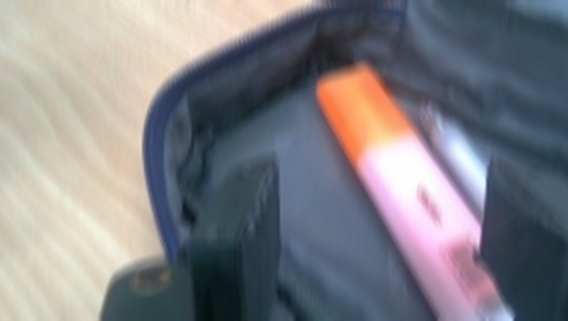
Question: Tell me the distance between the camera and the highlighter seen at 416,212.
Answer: ~13.9 centimetres

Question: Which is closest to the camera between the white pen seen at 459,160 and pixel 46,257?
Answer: the white pen seen at 459,160

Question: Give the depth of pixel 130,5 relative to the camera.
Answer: ~28.6 centimetres

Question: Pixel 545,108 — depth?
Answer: ~15.7 centimetres

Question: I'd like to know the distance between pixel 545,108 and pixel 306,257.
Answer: ~10.0 centimetres

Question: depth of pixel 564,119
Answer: ~15.3 centimetres

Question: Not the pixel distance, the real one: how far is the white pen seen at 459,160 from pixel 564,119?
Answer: ~4.1 centimetres

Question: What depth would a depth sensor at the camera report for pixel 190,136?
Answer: ~17.1 centimetres

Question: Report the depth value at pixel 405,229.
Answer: ~14.0 centimetres

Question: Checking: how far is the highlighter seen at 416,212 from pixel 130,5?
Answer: ~22.2 centimetres

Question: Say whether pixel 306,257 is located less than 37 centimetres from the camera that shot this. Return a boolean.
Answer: true

